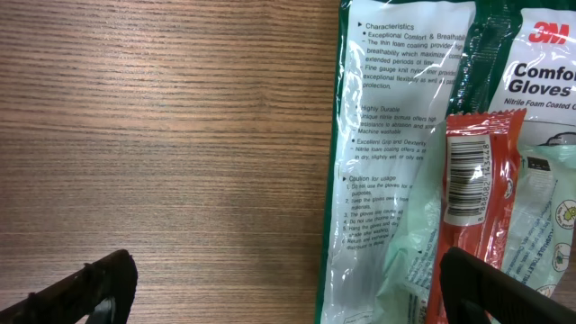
> Which side of the image, left or right, is farther from the green packet at (536, 253)?
left
> Would you agree or disagree with calling it a mistake to say the green packet at (536, 253) is right of the gripper from the camera's view?
disagree
